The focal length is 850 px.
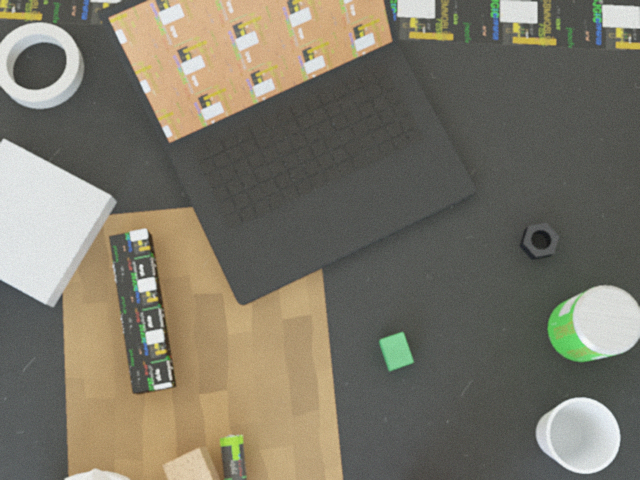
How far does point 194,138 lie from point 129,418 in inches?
13.58

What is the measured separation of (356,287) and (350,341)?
0.214 feet

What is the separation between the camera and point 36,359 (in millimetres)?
1001

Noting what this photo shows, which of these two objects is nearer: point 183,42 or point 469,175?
point 183,42

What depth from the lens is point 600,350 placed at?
898 mm

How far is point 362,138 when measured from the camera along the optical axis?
1046 millimetres

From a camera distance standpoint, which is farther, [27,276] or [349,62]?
[349,62]

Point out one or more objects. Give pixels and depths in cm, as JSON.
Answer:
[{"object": "block", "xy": [396, 351], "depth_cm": 98.3}, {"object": "cup", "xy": [579, 435], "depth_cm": 98.1}]

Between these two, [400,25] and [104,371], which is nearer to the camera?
[104,371]

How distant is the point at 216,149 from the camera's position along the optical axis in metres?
1.04

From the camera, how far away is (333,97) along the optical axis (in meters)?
1.06

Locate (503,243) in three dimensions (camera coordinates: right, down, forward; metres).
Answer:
(0.224, 0.004, 1.033)

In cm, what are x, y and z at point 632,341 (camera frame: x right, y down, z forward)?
(33.1, 10.8, 89.9)

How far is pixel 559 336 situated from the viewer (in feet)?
3.17

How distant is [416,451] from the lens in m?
0.98

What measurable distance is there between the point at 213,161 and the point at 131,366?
0.27m

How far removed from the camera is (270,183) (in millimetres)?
1034

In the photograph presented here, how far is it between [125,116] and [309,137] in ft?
0.77
